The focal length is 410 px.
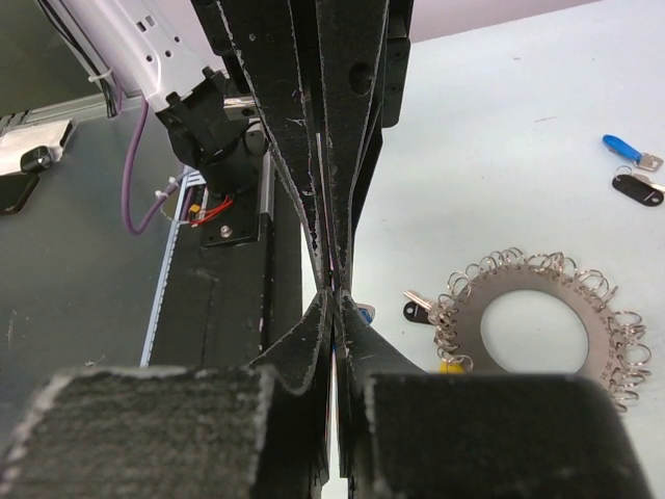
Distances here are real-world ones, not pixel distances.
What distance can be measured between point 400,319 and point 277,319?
0.125m

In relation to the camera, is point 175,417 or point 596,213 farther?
point 596,213

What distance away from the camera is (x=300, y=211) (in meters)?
0.148

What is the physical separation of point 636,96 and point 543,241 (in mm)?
255

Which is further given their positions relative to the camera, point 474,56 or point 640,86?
point 474,56

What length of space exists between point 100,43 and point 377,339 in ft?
2.506

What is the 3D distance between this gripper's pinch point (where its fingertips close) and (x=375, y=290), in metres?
0.261

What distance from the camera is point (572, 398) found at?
0.108 feet

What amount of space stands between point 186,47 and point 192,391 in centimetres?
44.6

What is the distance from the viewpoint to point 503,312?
366 mm

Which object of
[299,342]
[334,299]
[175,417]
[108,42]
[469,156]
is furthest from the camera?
[469,156]

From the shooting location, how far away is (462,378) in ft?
0.112

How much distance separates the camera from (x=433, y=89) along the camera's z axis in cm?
57.5

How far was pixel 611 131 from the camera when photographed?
1.524ft

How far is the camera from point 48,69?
904 millimetres

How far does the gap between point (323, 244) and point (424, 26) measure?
67.0cm

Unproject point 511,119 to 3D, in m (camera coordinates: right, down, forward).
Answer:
(0.220, -0.167, 0.508)

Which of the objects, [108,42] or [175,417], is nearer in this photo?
[175,417]

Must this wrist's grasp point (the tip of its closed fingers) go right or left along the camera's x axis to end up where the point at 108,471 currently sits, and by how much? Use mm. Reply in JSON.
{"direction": "left", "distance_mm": 16}

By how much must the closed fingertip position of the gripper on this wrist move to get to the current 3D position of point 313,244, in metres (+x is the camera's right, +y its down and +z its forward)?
(-0.008, -0.019, 0.000)

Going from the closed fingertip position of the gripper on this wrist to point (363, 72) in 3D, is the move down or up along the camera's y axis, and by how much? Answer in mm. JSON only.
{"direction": "up", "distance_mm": 73}

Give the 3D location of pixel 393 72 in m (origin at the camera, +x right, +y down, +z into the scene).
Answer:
(0.022, -0.070, 0.157)

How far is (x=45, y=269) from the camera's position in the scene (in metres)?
0.529

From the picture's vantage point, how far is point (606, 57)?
539 millimetres

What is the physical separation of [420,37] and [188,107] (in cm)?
46.5

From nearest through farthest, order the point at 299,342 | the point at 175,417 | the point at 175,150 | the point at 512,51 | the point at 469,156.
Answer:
the point at 175,417, the point at 299,342, the point at 175,150, the point at 469,156, the point at 512,51

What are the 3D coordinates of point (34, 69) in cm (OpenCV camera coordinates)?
(-68.0, -41.1, 90.4)
